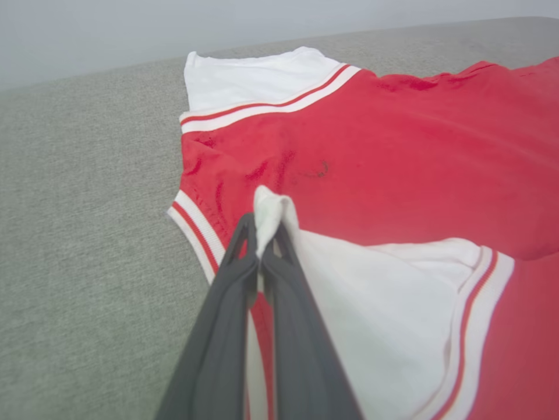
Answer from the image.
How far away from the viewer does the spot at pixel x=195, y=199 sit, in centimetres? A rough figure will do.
around 17 centimetres
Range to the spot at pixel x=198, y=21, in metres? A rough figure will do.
around 0.40 metres
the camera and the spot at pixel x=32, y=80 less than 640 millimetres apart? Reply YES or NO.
YES
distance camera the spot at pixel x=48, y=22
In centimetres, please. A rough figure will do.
around 33 centimetres
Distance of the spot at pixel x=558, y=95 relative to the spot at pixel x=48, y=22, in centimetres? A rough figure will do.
around 59 centimetres
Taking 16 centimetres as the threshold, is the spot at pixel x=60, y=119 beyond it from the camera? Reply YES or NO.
YES
